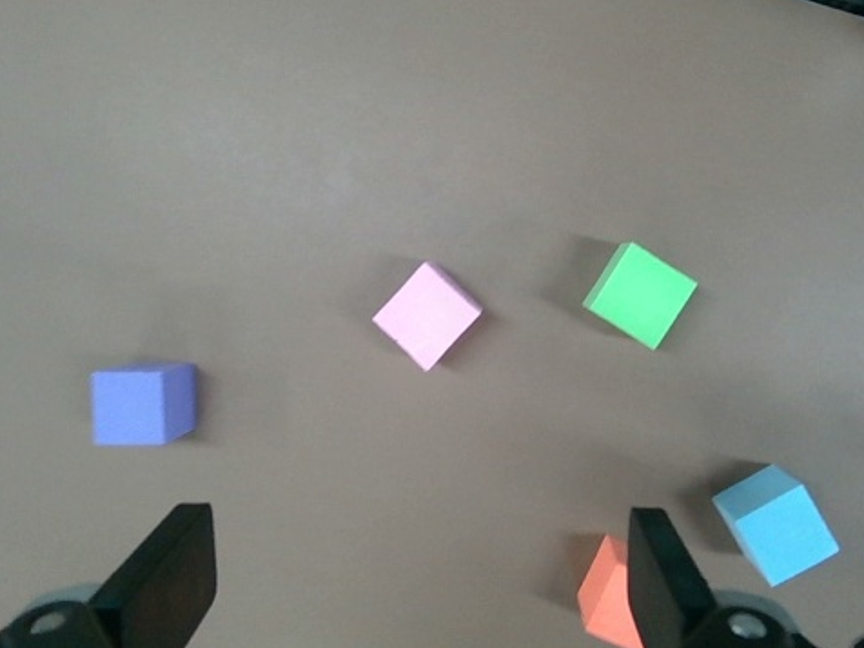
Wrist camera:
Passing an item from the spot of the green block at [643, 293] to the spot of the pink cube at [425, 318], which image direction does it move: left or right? Left.
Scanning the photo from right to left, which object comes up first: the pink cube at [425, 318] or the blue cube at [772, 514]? The blue cube.
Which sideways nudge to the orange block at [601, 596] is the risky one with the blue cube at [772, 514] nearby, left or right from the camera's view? Right.
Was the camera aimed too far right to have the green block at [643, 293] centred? No.
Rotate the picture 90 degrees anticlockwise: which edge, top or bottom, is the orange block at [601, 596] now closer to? Top.
